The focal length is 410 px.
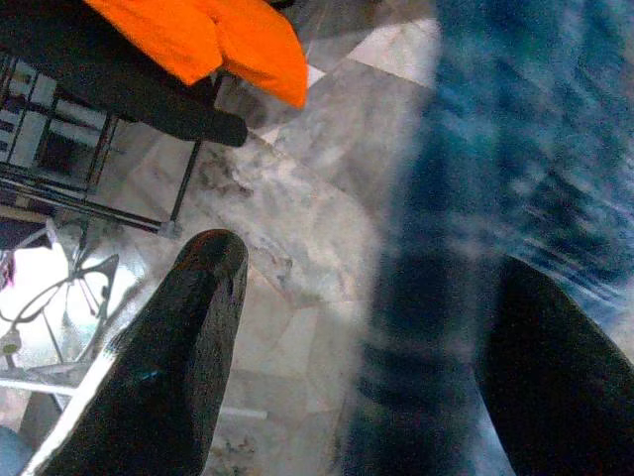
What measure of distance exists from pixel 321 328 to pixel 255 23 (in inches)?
27.53

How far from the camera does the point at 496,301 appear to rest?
0.245ft

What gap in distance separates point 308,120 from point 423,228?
1.068 m

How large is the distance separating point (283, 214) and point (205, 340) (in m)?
1.013

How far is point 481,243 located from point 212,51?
818 mm

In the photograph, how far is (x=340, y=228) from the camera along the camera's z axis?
0.958 m

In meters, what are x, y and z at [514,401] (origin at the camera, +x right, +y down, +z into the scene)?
(0.034, 0.028, 0.070)

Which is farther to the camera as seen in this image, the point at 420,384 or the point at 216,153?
the point at 216,153

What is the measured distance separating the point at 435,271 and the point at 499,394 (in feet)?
0.081

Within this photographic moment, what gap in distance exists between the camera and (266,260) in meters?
1.073

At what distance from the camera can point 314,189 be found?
1.029 m

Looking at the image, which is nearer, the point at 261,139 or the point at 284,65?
the point at 284,65

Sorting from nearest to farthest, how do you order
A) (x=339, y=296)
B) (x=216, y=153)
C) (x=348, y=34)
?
1. (x=339, y=296)
2. (x=348, y=34)
3. (x=216, y=153)

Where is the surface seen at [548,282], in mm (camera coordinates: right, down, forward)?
(42, 8, 74)

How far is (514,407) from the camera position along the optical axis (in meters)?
0.070

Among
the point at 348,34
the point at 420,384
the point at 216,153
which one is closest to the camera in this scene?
the point at 420,384

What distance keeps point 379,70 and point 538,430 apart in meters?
1.032

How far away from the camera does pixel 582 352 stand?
0.205ft

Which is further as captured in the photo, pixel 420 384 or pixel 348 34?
pixel 348 34

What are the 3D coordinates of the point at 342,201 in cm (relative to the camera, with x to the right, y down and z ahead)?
(5.1, -8.5, 97.1)

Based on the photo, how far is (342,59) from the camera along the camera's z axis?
3.521 feet

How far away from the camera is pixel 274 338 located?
100.5 centimetres

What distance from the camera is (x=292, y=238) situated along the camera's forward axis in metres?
1.037
